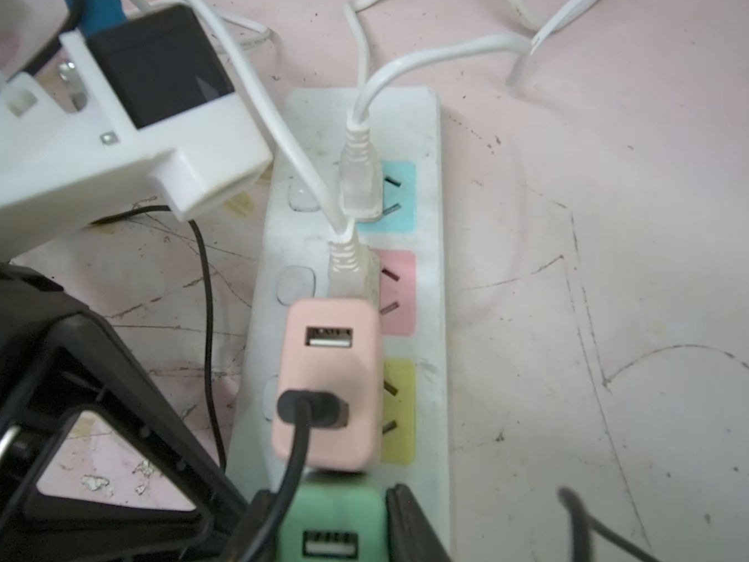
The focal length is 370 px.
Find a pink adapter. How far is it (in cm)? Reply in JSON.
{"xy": [330, 349], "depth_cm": 10.1}
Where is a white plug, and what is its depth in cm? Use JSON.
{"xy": [360, 167], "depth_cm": 14.1}
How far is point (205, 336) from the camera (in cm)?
18.5
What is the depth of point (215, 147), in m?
0.102
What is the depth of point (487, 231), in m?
0.188
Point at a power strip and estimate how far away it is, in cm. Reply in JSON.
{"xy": [405, 236], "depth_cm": 15.8}
